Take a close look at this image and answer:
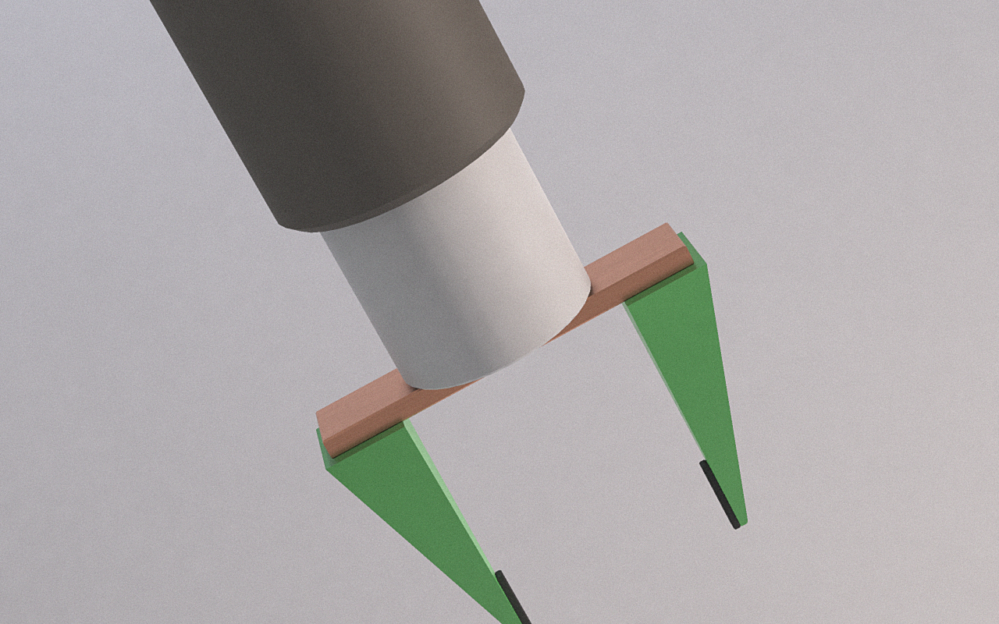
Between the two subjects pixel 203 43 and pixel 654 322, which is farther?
pixel 654 322

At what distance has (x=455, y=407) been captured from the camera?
118.2 centimetres

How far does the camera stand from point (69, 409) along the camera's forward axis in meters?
1.18

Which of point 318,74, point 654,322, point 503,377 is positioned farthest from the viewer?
point 503,377

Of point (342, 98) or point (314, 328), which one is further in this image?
point (314, 328)

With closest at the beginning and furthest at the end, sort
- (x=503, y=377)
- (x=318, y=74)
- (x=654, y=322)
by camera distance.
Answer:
1. (x=318, y=74)
2. (x=654, y=322)
3. (x=503, y=377)

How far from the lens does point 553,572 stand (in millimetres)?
1124

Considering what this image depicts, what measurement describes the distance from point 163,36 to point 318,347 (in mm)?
227

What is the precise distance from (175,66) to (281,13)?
714mm

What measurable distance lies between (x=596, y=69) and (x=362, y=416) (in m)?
0.66

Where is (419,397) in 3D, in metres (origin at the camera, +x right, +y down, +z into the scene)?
(-0.021, 0.023, 0.682)

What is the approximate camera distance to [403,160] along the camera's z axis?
63.5 centimetres

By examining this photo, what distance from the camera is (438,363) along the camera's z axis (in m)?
0.67

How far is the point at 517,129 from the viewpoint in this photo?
4.250ft

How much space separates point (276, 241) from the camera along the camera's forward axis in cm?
124.6

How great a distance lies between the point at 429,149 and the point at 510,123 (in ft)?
0.09

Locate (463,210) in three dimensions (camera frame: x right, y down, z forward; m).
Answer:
(-0.009, -0.026, 0.651)

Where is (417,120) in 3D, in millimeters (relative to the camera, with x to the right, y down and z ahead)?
(-20, -47, 633)

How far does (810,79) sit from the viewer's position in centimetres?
132.0

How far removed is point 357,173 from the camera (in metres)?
0.64

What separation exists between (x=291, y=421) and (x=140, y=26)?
0.28m

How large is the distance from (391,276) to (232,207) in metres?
0.61
